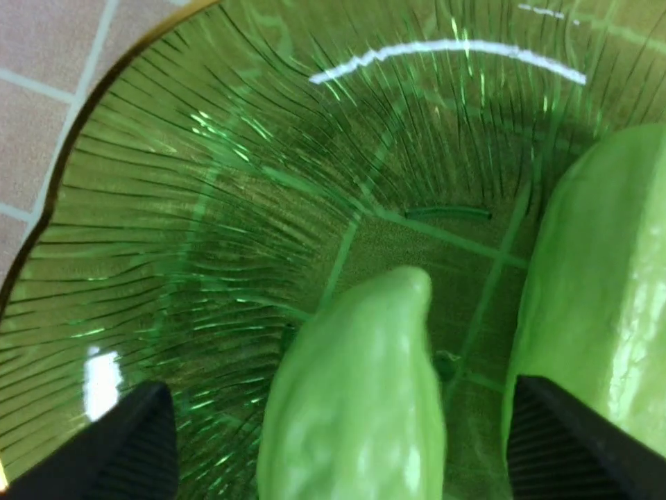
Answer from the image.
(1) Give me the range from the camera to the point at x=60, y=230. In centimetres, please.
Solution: 16.2 cm
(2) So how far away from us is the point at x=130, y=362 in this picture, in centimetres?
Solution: 17.8 cm
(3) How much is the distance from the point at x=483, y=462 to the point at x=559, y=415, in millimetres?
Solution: 111 mm
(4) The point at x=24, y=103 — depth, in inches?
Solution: 7.7 in
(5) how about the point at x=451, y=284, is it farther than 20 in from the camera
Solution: nope
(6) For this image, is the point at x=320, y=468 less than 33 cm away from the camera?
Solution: yep
